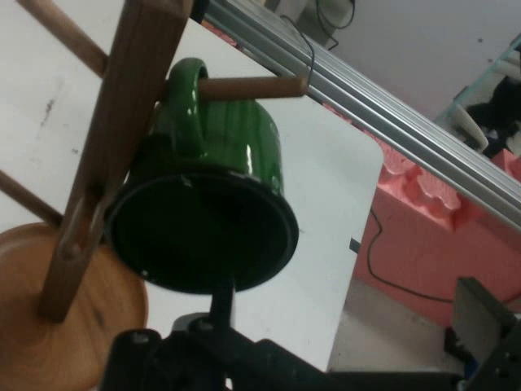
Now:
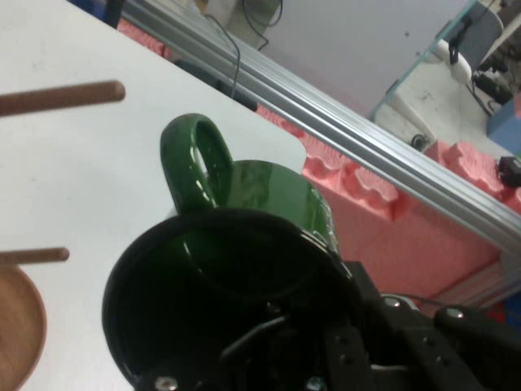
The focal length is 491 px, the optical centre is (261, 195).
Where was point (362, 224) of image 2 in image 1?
[421, 231]
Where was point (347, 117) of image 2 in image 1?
[417, 122]
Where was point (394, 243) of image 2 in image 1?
[453, 253]
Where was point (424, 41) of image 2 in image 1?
[498, 48]
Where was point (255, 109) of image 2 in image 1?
hidden
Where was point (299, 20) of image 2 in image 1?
[370, 24]
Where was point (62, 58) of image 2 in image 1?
hidden
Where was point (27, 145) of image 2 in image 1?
hidden
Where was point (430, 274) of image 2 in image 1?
[487, 286]
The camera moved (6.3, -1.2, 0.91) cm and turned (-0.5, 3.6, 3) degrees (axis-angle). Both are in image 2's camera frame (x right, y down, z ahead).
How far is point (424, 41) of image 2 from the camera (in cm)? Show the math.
Match in image 1: (498, 48)
Lens distortion: small
With the camera's turn undone = (498, 48) rotated by (0.5, -3.6, -3) degrees = (454, 36)
Parallax in x = 454 − 424 = 30 px
Pixels from centre = 454 − 261 = 193 px
Depth = (focal length × move right − pixels from centre × move ahead) / parallax = (491 × 6.3 − 193 × 0.91) / 30 = (3093.3 − 175.63) / 30 = 2917.67 / 30 = 97.3 cm
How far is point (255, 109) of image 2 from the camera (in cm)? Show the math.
Match in image 1: hidden, so can't triangulate
Depth by eye ≈ 103.9 cm
